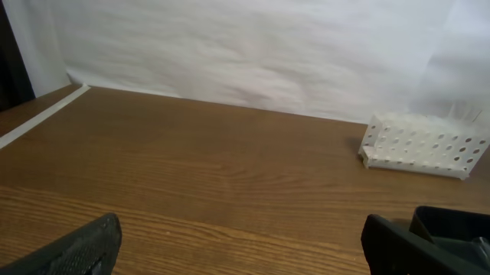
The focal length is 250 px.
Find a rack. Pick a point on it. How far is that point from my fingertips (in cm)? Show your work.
Where the fingertips would meet: pixel (240, 229), depth ~ 9.6 cm
Rack: pixel (421, 141), depth ~ 42.1 cm
Ahead = object depth - fingertip depth = 42.1 - 9.6 = 32.5 cm
Right of the fingertips ~ 31.1 cm
Down from the fingertips ~ -3.0 cm
Straight-line distance = sqrt(ahead**2 + right**2 + down**2) = sqrt(32.5**2 + 31.1**2 + (-3.0)**2) = 45.1 cm
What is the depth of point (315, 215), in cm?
34.2
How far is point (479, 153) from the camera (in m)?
0.41
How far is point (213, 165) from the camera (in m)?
0.42
